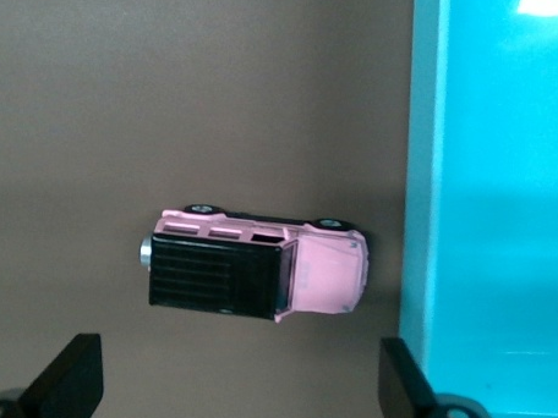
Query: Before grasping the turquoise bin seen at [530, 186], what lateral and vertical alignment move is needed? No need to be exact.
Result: Right by 6 inches / up by 2 inches.
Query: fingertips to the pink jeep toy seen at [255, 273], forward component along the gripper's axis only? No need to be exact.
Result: 4 inches.
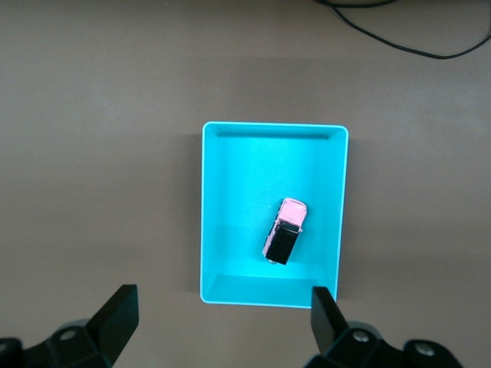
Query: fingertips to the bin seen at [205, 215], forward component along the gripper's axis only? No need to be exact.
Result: 14 inches.
